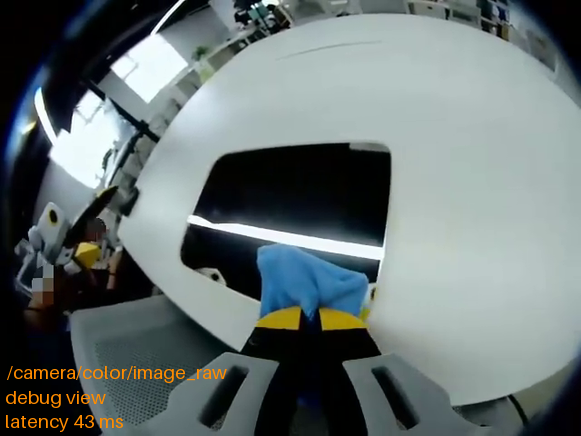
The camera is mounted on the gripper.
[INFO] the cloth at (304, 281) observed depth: 109 millimetres
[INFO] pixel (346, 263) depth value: 129 millimetres
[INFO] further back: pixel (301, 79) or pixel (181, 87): pixel (181, 87)
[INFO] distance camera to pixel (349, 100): 203 millimetres
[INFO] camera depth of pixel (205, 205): 221 millimetres
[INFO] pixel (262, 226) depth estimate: 170 millimetres
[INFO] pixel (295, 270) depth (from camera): 114 millimetres
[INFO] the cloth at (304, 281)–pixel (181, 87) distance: 5212 millimetres
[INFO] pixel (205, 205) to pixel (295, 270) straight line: 166 millimetres
